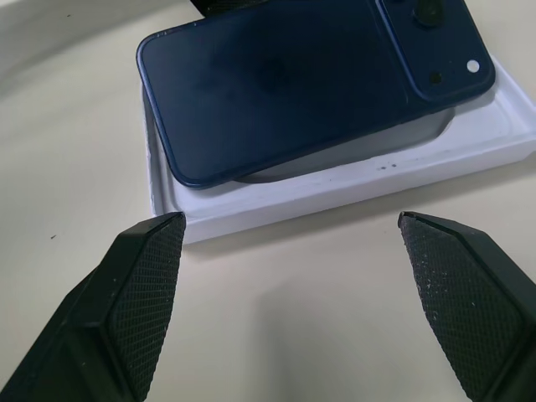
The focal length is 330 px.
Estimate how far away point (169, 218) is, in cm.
9.2
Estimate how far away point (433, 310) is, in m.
0.083
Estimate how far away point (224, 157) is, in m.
0.147
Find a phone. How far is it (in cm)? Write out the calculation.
Pixel: (263, 85)
Edges: (155, 119), (471, 17)
Size in pixels = √((471 - 155)² + (119 - 17)²) = 332 px
Real size ≈ 15.8 cm
Distance = focal length · real size / size in pixels = 330 · 15.8 / 332 = 15.7 cm
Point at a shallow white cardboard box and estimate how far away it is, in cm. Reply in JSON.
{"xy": [488, 133], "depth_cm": 16.0}
